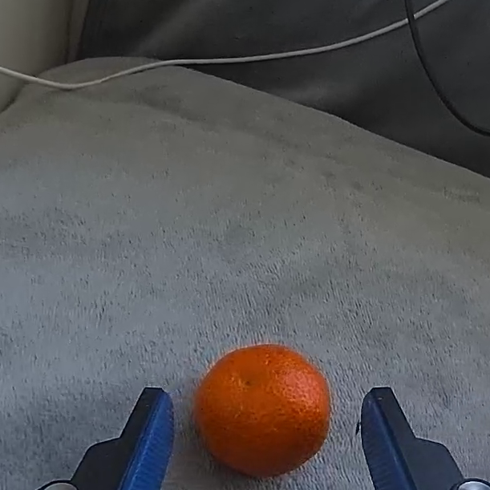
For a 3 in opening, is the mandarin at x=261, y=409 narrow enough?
Yep.
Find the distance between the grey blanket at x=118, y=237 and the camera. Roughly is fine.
Estimated at 7 in.
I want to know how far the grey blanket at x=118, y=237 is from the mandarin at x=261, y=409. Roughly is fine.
Somewhere around 3 in.
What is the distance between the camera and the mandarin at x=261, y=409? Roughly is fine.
5 in or so.
